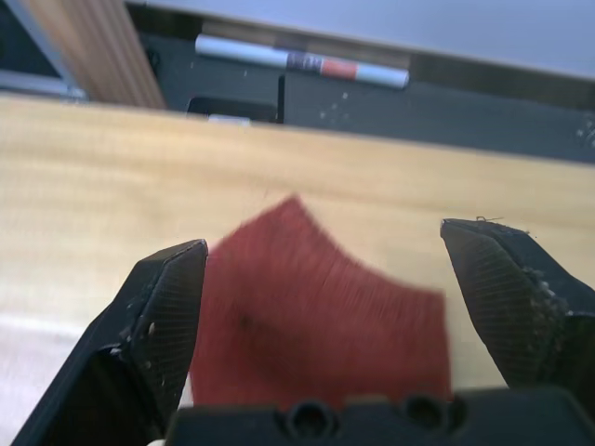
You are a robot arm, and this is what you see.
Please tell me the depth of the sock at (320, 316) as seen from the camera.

13 cm.

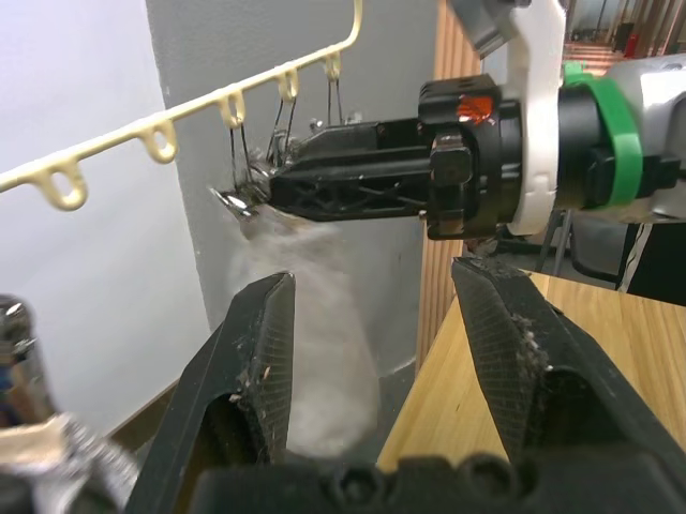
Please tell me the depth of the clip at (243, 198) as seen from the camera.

17 cm.

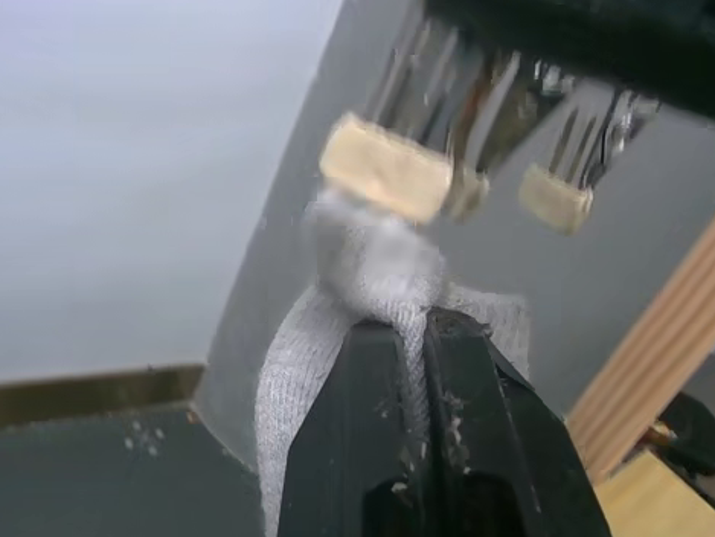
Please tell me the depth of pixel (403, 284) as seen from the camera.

9 cm.

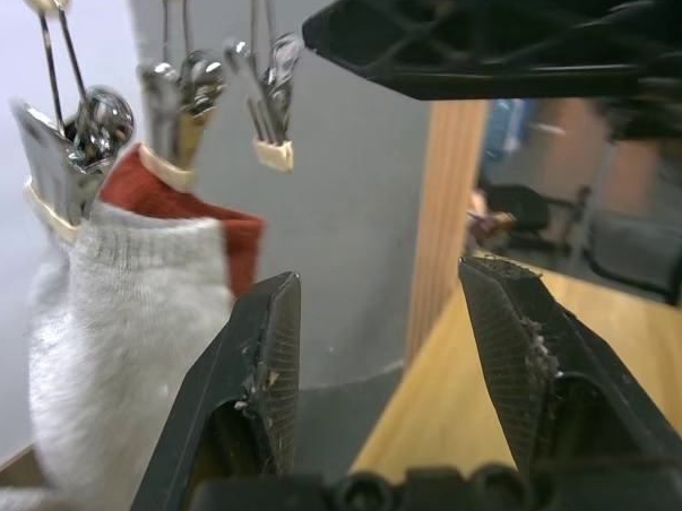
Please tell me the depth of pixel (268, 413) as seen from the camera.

7 cm.

